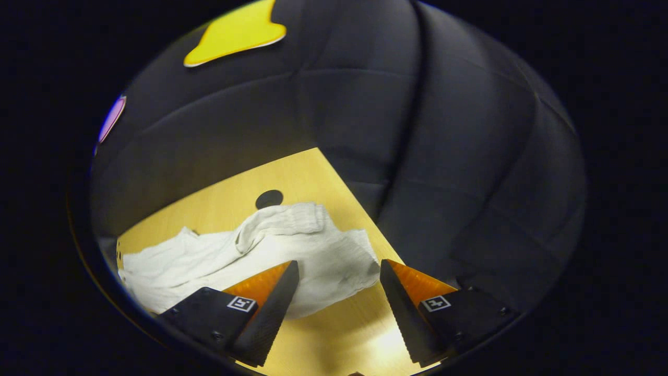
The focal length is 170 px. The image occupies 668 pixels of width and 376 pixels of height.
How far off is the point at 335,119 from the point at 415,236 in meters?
0.399

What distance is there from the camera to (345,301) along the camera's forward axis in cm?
14.0

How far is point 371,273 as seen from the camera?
0.157 meters

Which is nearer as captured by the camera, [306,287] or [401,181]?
[306,287]

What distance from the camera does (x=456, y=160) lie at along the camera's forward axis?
0.919 ft

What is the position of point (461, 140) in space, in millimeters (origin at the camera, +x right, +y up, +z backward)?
(259, 121, -255)

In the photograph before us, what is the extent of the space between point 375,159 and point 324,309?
0.380 m

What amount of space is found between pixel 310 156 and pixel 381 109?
20.4 centimetres

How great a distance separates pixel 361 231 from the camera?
194 mm

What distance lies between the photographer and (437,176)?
1.056ft

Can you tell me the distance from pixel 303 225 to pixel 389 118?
318 mm

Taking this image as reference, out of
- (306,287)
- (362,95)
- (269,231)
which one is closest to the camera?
(306,287)

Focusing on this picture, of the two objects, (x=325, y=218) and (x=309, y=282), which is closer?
(x=309, y=282)

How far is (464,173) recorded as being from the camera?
0.281 metres

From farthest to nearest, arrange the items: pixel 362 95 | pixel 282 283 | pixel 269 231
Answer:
pixel 362 95 → pixel 269 231 → pixel 282 283

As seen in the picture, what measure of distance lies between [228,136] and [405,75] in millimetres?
392

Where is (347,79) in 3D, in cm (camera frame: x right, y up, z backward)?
(2.4, 24.8, -25.4)

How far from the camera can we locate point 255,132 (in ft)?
0.945

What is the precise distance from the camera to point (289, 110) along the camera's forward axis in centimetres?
28.1

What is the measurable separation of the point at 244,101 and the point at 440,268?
26.50 inches

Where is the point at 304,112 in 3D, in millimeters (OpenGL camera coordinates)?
(-61, 182, -295)

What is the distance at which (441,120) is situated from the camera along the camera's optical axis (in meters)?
0.260

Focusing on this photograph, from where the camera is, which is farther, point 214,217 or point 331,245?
point 214,217
